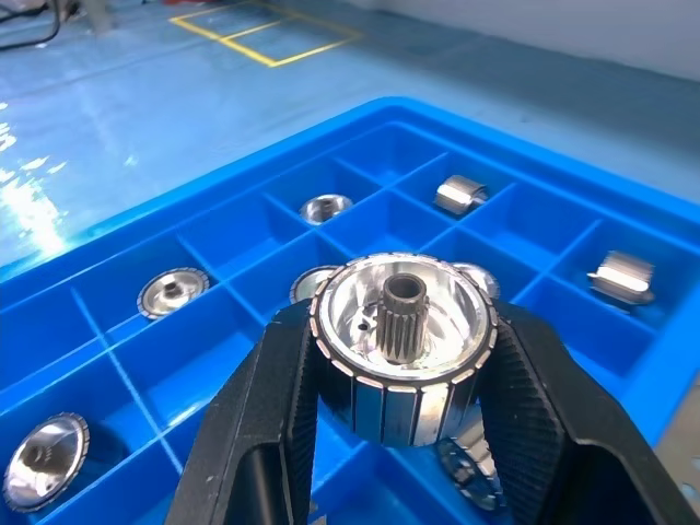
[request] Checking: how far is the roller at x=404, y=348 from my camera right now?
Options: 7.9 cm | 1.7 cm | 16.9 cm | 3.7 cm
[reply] 7.9 cm
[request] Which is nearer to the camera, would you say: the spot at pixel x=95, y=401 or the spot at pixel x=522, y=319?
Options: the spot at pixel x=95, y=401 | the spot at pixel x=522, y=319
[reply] the spot at pixel x=522, y=319
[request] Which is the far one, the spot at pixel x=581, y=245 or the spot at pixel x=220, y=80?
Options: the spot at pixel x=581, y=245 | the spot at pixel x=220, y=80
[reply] the spot at pixel x=220, y=80
